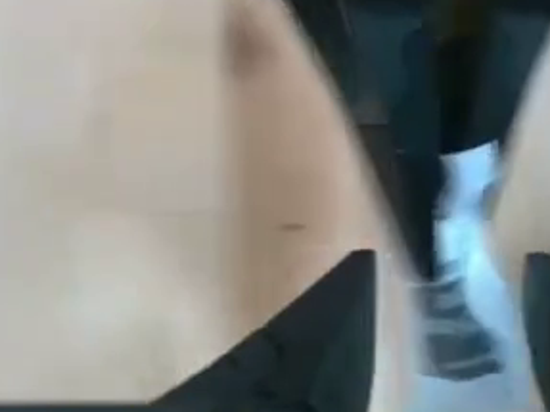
Can you tell how far the surface at [23, 378] is from the camera? In mm, please. Roughly is fine. Write numbers in words.
one hundred seventy-seven millimetres
farther from camera: the surface at [411, 198] than the surface at [183, 253]?
no
depth of the surface at [389, 251]
In mm, please. Roughly is fine. Write numbers in words.
two hundred ten millimetres
